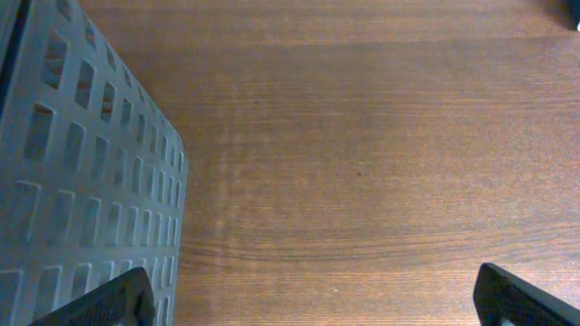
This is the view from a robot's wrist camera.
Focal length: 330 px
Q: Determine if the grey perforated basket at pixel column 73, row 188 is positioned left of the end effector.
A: yes
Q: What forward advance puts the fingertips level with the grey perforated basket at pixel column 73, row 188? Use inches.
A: roughly 3 in
